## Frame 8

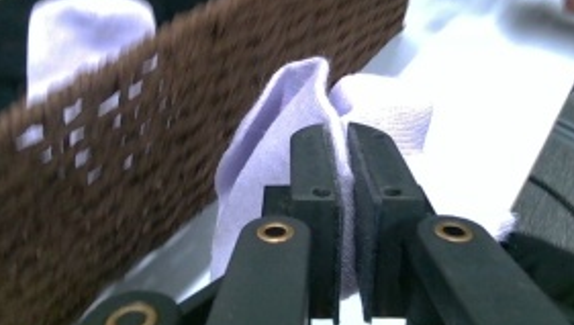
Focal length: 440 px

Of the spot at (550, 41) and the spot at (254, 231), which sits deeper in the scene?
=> spot at (550, 41)
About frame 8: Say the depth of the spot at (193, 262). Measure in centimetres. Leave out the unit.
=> 22.8
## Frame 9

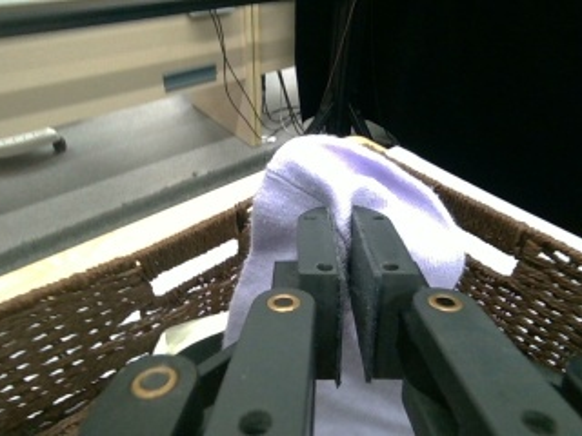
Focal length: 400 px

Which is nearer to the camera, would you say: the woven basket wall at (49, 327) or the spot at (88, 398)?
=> woven basket wall at (49, 327)
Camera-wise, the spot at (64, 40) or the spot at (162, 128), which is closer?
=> spot at (64, 40)
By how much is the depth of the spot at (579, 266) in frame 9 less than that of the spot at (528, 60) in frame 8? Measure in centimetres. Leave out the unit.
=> 8.0
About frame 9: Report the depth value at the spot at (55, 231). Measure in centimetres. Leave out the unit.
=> 140.5
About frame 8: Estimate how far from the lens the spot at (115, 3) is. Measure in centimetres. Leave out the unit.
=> 29.9
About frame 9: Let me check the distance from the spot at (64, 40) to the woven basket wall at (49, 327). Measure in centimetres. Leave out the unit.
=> 123.9
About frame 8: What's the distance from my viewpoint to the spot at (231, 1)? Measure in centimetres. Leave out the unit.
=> 17.5
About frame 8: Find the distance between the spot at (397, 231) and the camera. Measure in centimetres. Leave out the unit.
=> 7.8
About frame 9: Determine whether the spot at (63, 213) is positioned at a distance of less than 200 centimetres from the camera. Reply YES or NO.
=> YES
